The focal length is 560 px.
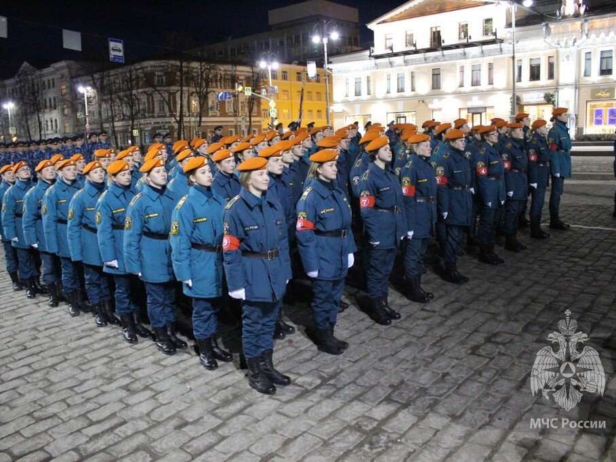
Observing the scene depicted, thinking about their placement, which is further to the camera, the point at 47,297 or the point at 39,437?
the point at 47,297

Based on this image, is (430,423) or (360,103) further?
(360,103)

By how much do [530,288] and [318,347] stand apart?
147 inches

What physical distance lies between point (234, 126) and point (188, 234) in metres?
73.2

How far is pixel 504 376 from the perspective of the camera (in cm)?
557

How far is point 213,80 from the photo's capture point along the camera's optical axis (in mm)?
65042

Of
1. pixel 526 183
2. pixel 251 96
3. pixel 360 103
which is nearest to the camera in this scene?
pixel 526 183

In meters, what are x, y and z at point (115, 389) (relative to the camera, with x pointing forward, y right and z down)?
(5.67, -1.98, 1.63)

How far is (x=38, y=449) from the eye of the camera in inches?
182

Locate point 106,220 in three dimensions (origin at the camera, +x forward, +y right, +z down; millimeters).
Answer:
(6982, -2548, -133)

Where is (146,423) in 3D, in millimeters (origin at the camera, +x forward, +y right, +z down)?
(4960, -1454, 1725)

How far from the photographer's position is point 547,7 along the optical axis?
170 ft

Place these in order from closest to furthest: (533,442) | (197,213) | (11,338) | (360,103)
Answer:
(533,442), (197,213), (11,338), (360,103)

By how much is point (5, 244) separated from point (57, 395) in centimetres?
537

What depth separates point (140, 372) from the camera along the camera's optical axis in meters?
6.05

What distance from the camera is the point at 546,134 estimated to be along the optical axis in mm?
12503

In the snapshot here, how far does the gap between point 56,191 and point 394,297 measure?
17.4ft

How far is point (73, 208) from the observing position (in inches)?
296

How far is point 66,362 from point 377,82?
183 ft

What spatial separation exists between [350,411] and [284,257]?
1.68 metres

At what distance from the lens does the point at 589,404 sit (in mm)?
4985

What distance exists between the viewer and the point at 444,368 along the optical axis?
580 centimetres

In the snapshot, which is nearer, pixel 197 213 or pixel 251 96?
pixel 197 213
